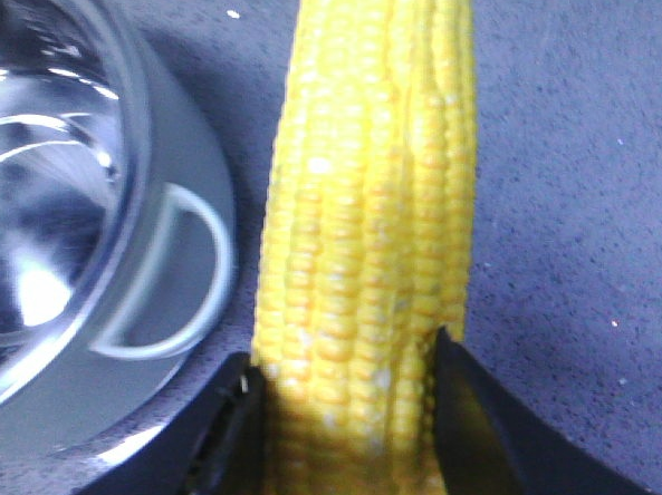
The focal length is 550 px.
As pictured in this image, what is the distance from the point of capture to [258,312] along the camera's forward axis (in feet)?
0.38

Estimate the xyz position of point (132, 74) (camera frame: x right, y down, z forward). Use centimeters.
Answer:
(-8.0, -7.0, 22.3)

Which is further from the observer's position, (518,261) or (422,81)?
(518,261)

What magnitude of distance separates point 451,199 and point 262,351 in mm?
50

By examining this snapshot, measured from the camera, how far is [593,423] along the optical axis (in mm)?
304

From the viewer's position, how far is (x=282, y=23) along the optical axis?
38.3 centimetres

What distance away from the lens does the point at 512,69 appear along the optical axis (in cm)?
36.1

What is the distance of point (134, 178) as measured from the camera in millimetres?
210

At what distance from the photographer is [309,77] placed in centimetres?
11.7

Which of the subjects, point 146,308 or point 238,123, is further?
point 238,123

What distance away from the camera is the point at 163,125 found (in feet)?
0.74

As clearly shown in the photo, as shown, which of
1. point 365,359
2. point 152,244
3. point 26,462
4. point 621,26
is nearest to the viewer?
point 365,359

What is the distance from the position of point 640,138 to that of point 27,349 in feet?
1.15

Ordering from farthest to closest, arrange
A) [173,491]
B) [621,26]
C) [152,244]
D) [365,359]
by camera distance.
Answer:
1. [621,26]
2. [152,244]
3. [365,359]
4. [173,491]

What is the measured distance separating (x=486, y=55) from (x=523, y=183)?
0.306 feet

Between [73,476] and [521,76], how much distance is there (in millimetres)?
365

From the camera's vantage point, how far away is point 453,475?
0.229 ft

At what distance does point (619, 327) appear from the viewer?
1.035 ft

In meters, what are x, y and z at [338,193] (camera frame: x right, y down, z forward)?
(0.002, -0.011, 0.110)

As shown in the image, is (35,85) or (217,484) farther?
(35,85)

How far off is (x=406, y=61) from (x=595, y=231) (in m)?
0.26

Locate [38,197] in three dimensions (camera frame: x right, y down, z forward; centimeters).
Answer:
(-17.4, -3.0, 33.2)
